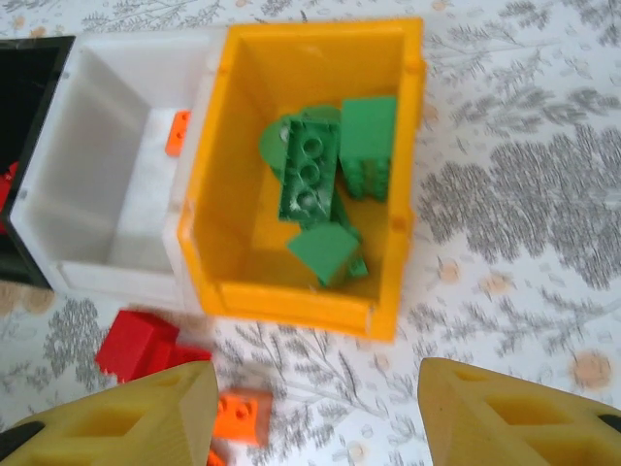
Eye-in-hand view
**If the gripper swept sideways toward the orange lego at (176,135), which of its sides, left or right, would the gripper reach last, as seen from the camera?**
Left.

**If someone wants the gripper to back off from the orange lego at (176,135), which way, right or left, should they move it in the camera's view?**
Right.

